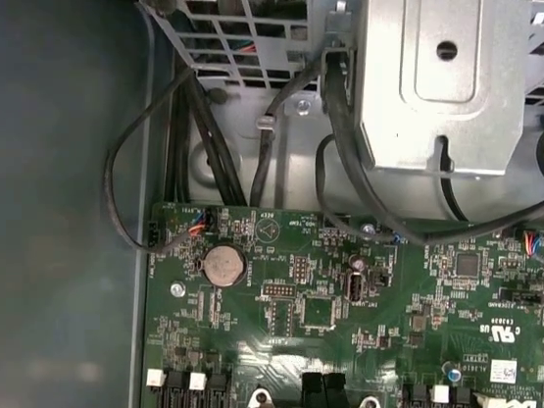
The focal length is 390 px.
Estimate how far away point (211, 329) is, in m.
0.199
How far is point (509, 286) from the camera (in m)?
0.196
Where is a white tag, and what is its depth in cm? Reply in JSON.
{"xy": [503, 368], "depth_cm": 19.6}
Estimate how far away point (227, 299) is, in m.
0.198
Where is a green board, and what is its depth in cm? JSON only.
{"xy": [476, 306], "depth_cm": 19.6}
